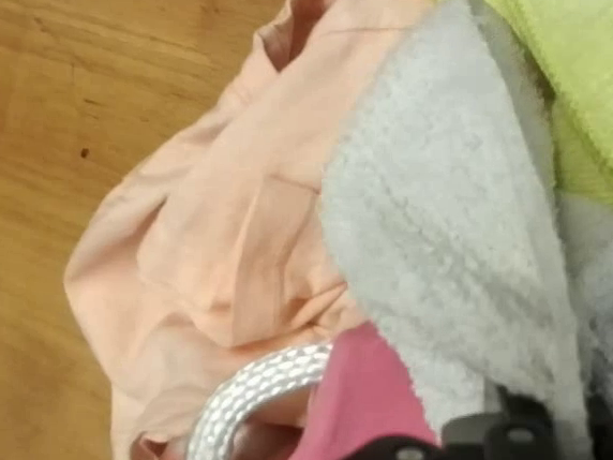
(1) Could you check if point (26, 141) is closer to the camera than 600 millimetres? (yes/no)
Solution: Yes
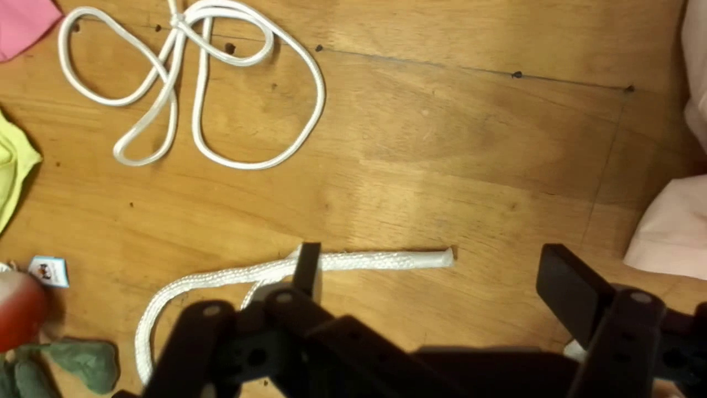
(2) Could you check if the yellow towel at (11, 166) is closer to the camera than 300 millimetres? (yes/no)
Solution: No
